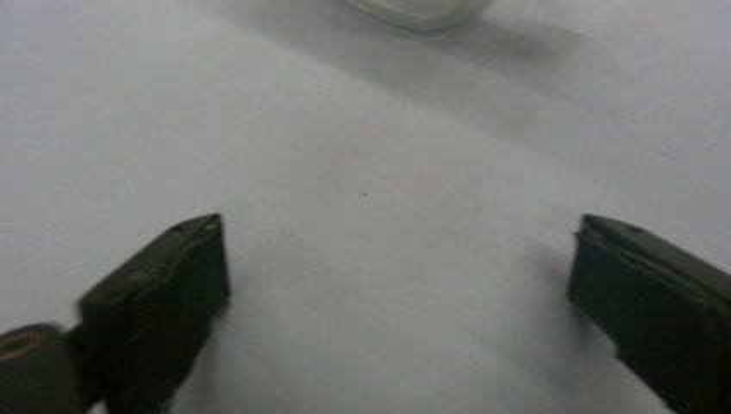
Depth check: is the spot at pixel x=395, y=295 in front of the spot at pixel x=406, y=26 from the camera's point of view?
yes

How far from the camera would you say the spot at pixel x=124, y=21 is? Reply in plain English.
The spot at pixel x=124, y=21 appears at a camera distance of 14.6 cm.

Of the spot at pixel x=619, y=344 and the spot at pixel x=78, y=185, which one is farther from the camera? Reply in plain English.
From the camera's viewpoint, the farther of the spot at pixel x=78, y=185 and the spot at pixel x=619, y=344 is the spot at pixel x=78, y=185.

